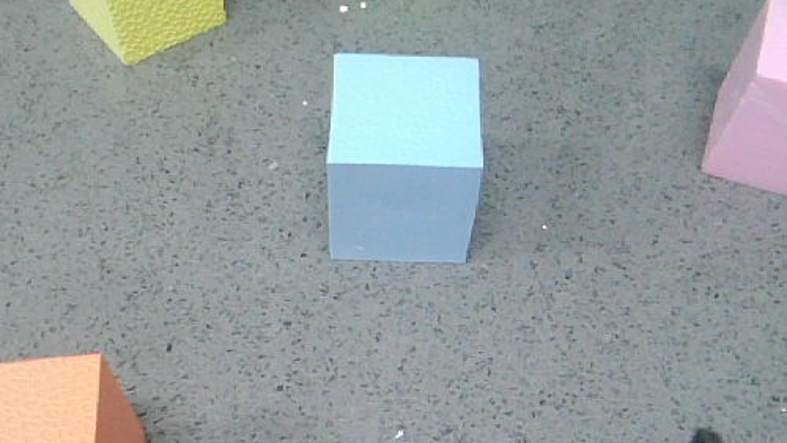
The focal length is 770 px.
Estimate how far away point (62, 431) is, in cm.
22.4
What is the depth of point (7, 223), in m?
0.34
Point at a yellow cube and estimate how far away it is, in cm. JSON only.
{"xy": [140, 14], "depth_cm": 37.9}
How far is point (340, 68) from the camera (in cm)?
31.1
